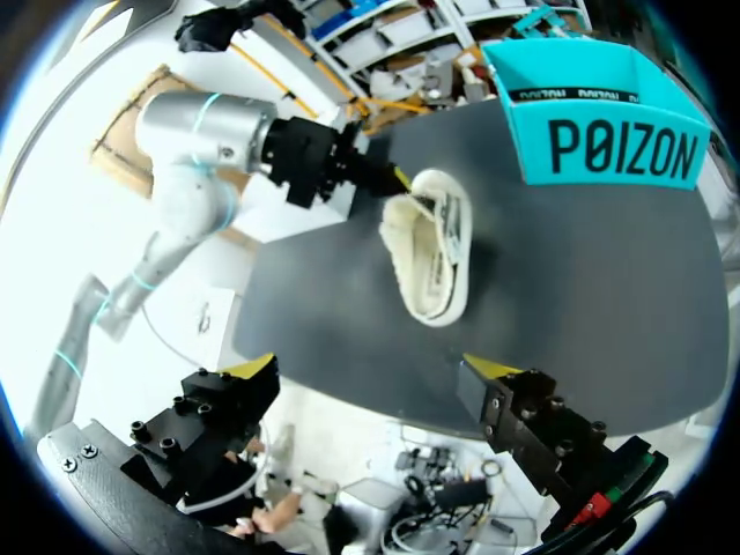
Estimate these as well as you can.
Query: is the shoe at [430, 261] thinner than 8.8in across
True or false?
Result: True
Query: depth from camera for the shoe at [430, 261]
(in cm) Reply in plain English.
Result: From the lens, the shoe at [430, 261] is about 34.2cm away.
